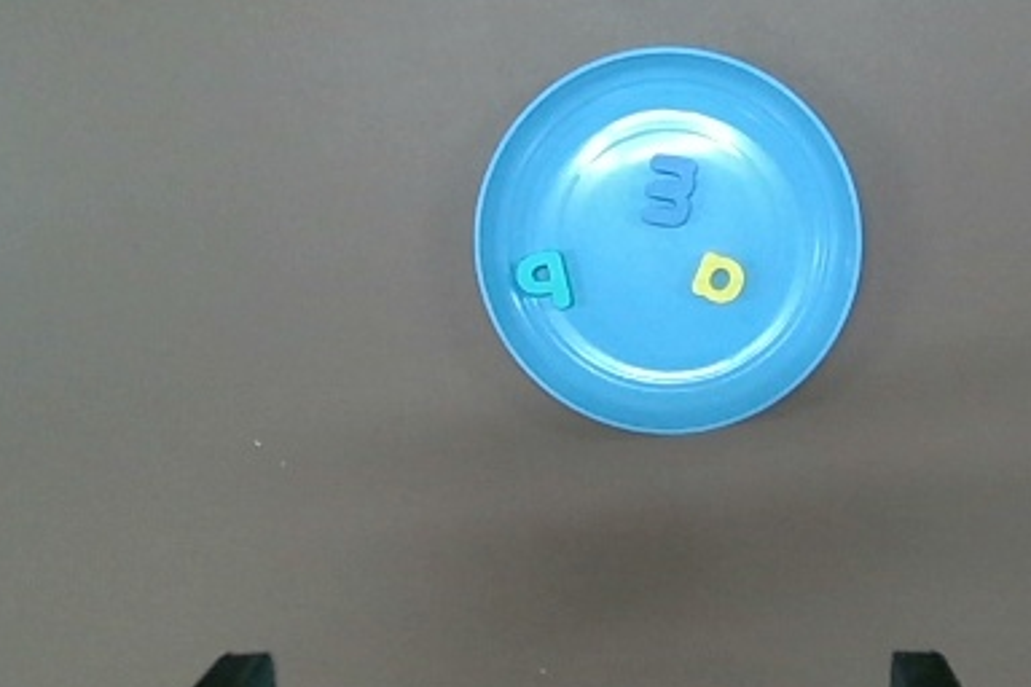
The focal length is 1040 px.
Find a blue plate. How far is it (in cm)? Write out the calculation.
Position in the image: (672, 256)
Opposite edges: (476, 241), (860, 241)
Span in pixels = 860 - 476 = 384 px
Physical span ≈ 19.7 cm
Distance from the camera = focal length · physical span / span in pixels = 1040 · 19.7 / 384 = 53.4 cm
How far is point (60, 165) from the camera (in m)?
0.559
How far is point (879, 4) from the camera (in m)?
0.541
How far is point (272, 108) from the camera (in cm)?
55.3
